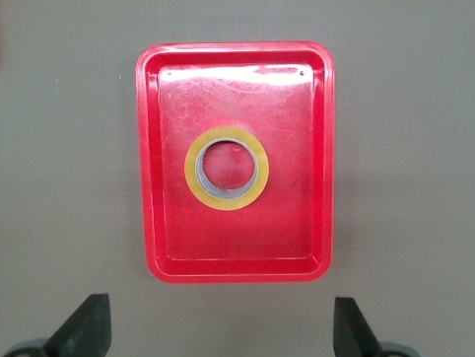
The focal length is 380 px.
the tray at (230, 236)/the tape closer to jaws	the tape
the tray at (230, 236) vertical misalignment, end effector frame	down: 3.4 inches
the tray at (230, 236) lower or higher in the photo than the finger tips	higher
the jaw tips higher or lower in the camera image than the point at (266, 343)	higher
